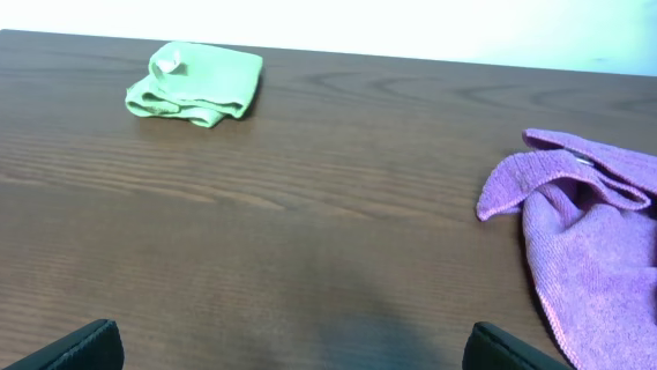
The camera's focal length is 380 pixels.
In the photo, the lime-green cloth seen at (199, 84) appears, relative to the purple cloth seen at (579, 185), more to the left.
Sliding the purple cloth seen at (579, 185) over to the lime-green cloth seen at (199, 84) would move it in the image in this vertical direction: up.
